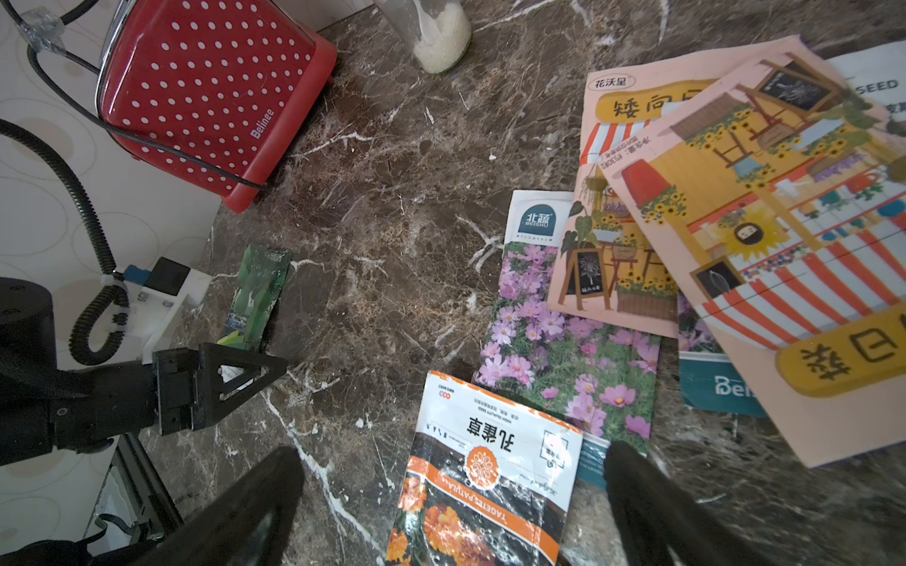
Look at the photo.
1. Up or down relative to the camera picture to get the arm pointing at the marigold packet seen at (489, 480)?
down
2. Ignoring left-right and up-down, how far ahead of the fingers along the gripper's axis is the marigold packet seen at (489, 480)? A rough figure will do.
7 cm
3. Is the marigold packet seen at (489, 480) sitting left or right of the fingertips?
right
